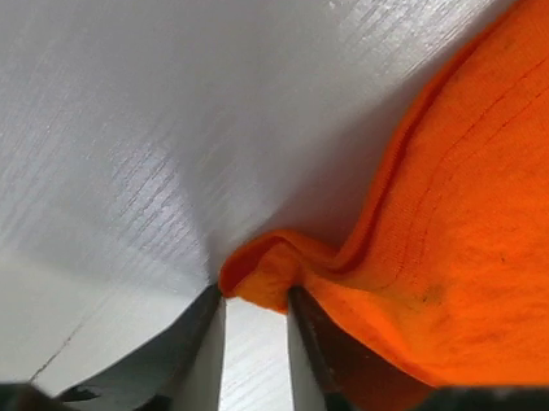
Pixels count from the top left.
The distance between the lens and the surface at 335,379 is 8.0 cm.
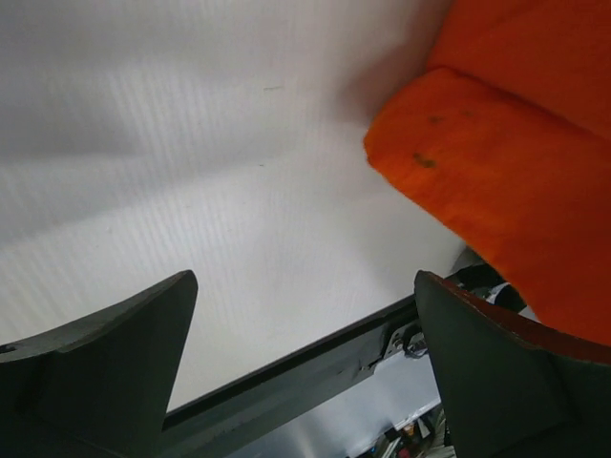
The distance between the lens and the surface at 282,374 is 38.6 cm.
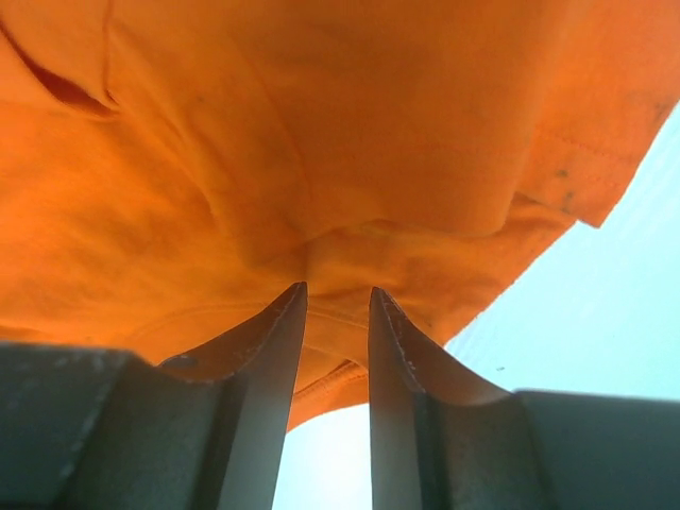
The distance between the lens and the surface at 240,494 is 7.2 cm.
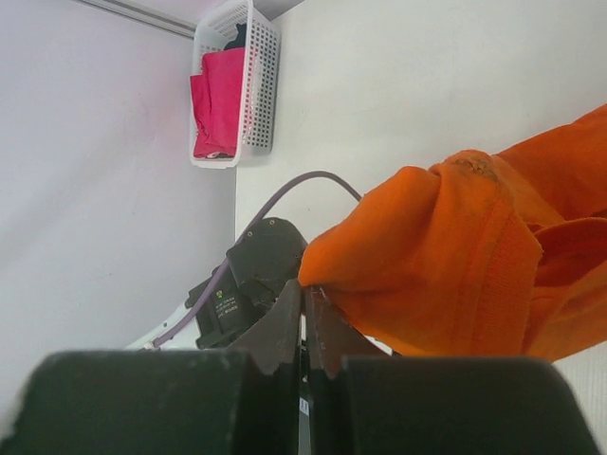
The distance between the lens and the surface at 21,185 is 72.8 cm.
